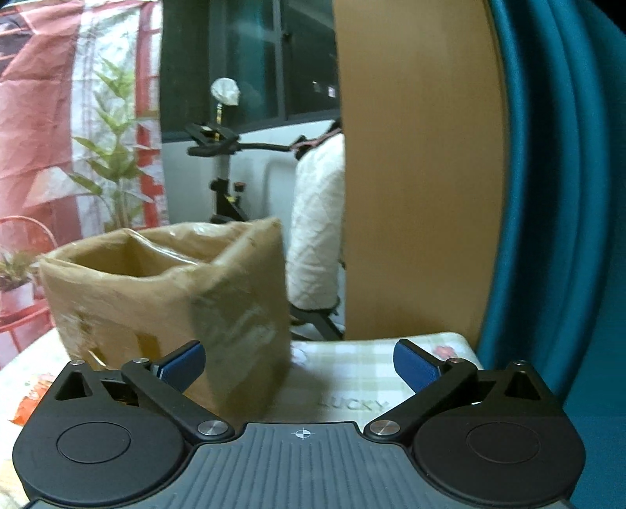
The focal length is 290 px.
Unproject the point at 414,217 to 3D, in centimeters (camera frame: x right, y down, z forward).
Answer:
(20.6, -10.6, 50.9)

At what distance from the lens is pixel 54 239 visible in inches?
30.70

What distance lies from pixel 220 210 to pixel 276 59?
37.78 inches

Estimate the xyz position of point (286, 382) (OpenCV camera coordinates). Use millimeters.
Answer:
(-25, 161, 416)

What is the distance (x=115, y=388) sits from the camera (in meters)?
0.073

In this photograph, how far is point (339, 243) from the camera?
80.3 centimetres

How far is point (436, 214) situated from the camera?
48.1cm

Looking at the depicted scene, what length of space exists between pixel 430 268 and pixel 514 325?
7.81 inches

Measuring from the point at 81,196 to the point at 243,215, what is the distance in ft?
2.377

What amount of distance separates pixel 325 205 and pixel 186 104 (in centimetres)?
143.9

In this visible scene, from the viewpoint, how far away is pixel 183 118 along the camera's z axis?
5.080 feet

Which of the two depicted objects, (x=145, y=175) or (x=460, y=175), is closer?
(x=460, y=175)

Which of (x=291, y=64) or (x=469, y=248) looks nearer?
(x=469, y=248)

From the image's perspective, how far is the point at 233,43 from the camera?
1522mm

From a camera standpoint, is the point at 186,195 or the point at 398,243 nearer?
the point at 398,243

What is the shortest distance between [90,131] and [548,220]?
1353mm

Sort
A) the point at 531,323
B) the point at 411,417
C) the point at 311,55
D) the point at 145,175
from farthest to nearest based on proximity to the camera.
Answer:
the point at 311,55 > the point at 145,175 > the point at 531,323 > the point at 411,417

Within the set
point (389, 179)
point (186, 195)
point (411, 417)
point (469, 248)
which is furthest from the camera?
point (186, 195)

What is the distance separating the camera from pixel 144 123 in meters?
0.968

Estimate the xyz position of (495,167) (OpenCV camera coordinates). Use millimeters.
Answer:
(319, -178, 388)

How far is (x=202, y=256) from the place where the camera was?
1.358 feet

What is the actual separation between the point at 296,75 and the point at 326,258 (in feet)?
3.890

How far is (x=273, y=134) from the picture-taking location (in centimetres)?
140.0
